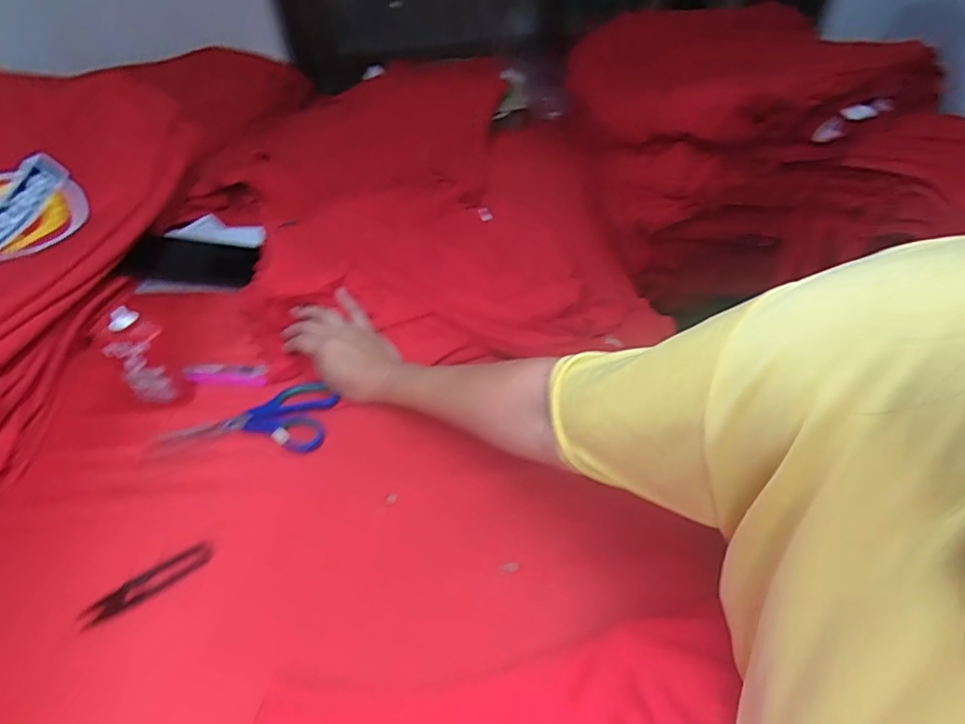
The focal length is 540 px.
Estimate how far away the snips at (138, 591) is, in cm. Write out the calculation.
Opposite edges: (81, 622), (213, 547)
Real size across the line of sight ≈ 12.5 cm
Apparent size = √((213 − 81)² + (622 − 547)²) = 152 px
Depth = focal length × real size / apparent size = 540 × 12.5 / 152 = 44.4 cm
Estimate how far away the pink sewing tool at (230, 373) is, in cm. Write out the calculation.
Opposite edges: (183, 373), (268, 375)
Real size across the line of sight ≈ 9.4 cm
Apparent size = √((268 − 183)² + (375 − 373)²) = 85 px
Depth = focal length × real size / apparent size = 540 × 9.4 / 85 = 59.7 cm
